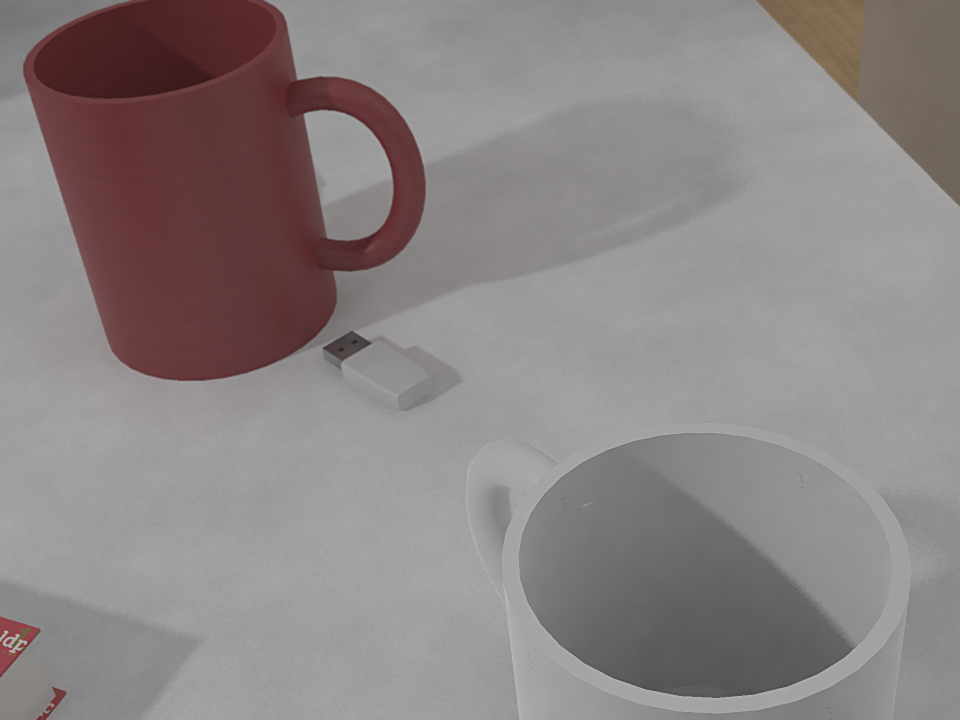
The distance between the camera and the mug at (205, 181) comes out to 39cm.
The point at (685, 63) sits 57cm from the camera.
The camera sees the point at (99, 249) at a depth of 41cm.
